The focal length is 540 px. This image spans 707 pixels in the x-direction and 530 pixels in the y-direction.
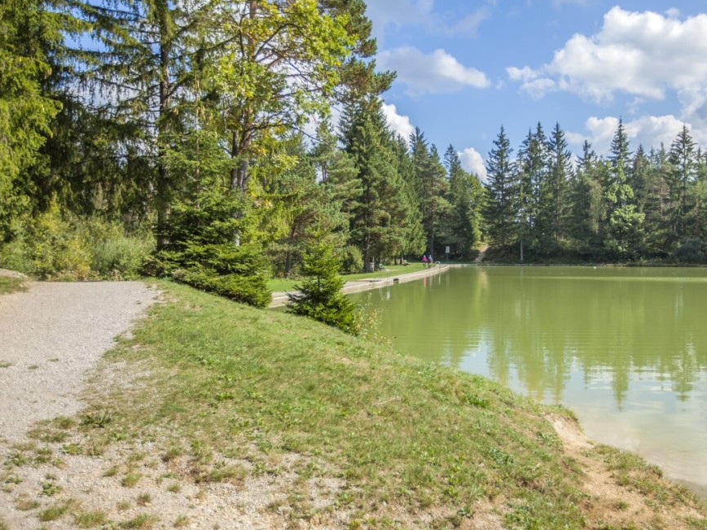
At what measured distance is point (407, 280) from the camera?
129 feet

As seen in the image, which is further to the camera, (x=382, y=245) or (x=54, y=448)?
(x=382, y=245)

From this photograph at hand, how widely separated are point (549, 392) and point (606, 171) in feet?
234

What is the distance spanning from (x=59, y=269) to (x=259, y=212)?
29.8 ft

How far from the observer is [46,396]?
591cm

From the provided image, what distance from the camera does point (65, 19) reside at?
13743 mm

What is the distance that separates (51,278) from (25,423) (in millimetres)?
15433

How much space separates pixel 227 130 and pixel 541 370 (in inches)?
421

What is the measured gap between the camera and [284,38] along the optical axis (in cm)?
1478

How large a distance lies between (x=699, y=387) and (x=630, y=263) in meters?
58.6

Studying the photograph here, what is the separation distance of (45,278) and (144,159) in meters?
6.35

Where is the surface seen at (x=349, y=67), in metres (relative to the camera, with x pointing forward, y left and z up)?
(16.70, 0.11, 6.14)

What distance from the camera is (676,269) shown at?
5607 cm

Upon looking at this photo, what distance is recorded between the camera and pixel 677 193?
67799 mm

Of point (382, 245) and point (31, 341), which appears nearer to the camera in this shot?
point (31, 341)

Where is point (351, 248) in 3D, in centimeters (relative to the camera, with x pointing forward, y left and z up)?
(3815, 13, 116)

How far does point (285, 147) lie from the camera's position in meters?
17.4

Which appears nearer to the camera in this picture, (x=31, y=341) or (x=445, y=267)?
(x=31, y=341)

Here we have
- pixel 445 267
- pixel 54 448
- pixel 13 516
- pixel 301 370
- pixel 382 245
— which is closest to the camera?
pixel 13 516

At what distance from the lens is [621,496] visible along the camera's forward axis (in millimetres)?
5384

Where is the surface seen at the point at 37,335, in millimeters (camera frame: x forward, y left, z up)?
(8247, 4727, -1047)

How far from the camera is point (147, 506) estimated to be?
406 cm

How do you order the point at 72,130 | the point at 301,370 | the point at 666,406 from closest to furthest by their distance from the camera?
1. the point at 301,370
2. the point at 666,406
3. the point at 72,130
